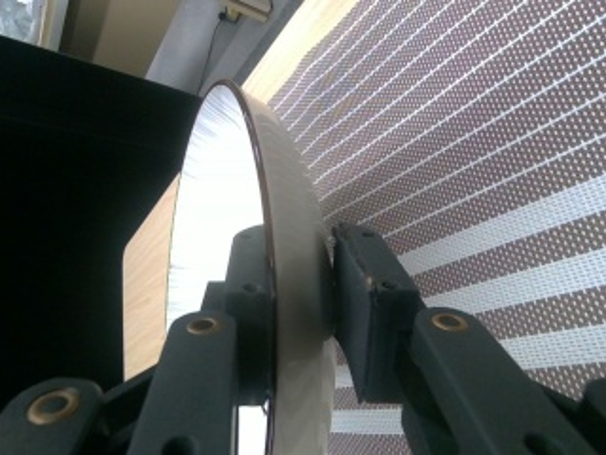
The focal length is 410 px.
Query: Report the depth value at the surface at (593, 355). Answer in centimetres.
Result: 14.2
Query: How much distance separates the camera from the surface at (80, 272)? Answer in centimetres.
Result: 124.5
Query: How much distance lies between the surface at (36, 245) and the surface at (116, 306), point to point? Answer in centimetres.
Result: 30.7
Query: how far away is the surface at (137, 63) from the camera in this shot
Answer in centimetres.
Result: 156.3
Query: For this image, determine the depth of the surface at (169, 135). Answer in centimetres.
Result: 139.0
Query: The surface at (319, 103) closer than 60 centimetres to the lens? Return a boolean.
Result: true
